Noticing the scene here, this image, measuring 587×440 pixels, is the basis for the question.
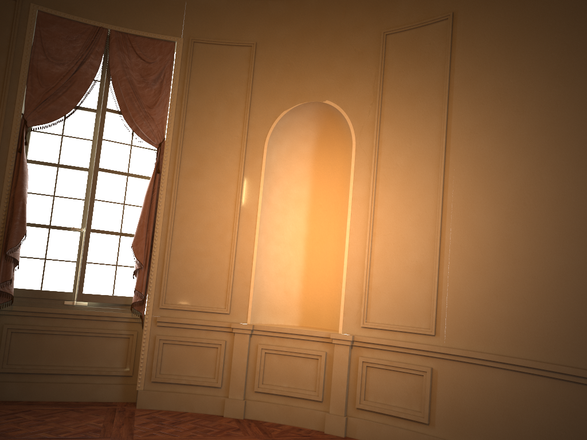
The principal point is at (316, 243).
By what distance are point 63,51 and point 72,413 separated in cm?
343

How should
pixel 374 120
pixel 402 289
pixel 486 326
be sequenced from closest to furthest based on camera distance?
1. pixel 486 326
2. pixel 402 289
3. pixel 374 120

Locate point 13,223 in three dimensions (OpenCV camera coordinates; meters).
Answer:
(-2.72, -0.18, 4.56)

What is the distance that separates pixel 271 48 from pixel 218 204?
5.61 ft

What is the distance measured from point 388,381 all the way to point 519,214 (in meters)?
1.77

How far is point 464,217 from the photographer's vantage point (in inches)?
163

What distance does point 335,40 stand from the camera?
5095 mm

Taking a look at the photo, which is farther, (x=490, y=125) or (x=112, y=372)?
(x=112, y=372)

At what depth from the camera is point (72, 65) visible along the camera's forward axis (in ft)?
16.2

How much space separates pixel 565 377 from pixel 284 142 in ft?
11.3

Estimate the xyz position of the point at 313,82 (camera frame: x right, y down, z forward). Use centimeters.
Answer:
(-3, -162, 512)

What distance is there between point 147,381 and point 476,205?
11.4ft

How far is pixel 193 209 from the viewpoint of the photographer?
5.14m

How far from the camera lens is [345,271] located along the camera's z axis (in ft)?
15.5

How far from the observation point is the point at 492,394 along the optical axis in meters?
3.77

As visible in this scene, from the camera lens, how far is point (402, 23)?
188 inches

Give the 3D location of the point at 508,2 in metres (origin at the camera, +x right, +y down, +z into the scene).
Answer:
(1.54, -1.95, 4.10)

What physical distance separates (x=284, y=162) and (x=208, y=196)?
2.88 ft

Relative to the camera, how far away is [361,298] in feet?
15.2

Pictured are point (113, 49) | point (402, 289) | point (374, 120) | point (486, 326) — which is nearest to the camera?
point (486, 326)

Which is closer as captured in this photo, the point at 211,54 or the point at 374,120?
the point at 374,120

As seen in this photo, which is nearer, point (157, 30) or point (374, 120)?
point (374, 120)

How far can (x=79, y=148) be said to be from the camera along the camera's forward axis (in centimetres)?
516
